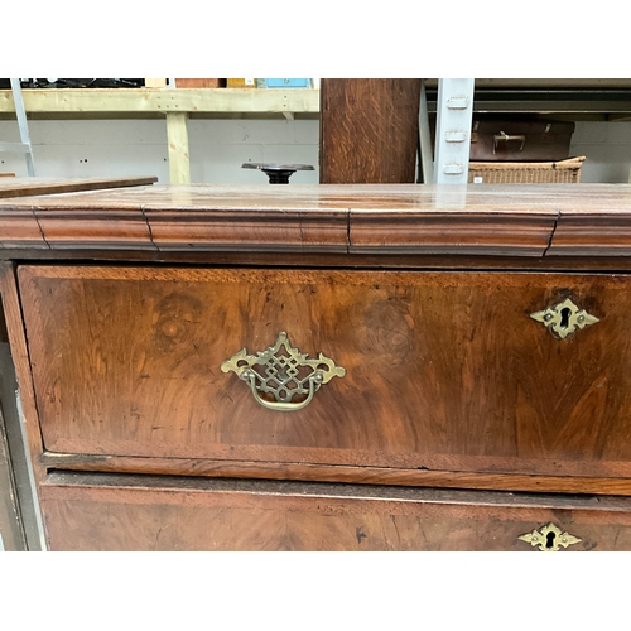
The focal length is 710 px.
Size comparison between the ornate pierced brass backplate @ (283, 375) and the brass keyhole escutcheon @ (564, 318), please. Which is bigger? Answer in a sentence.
It'd be the ornate pierced brass backplate.
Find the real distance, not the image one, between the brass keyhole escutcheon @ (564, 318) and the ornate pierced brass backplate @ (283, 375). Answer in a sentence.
I'd say 27.7 centimeters.
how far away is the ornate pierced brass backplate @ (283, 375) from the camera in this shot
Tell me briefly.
Approximately 71.2 centimeters.
